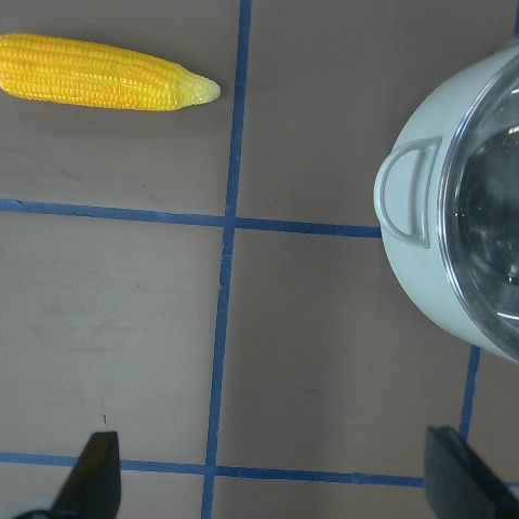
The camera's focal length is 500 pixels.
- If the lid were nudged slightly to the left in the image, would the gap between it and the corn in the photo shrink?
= yes
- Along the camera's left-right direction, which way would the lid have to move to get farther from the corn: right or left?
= right
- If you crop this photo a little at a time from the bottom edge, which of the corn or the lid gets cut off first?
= the lid
